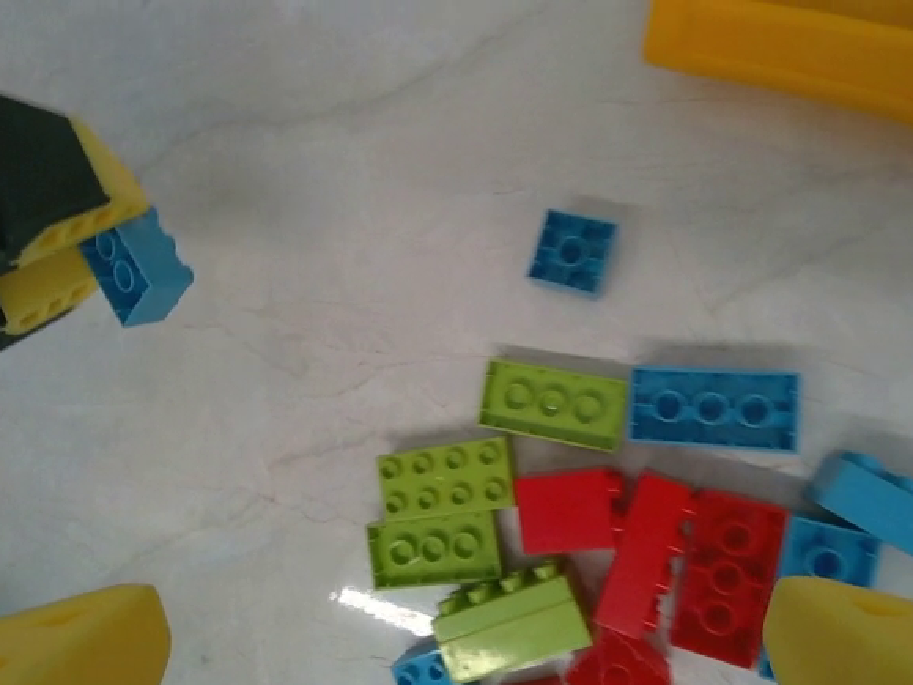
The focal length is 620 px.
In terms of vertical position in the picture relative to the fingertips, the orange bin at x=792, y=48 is further up.
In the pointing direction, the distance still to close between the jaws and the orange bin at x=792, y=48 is 19.4 centimeters.
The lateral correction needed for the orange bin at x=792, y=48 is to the right.
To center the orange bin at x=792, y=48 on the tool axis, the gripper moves 12.4 centimeters to the right and 8.3 centimeters up.
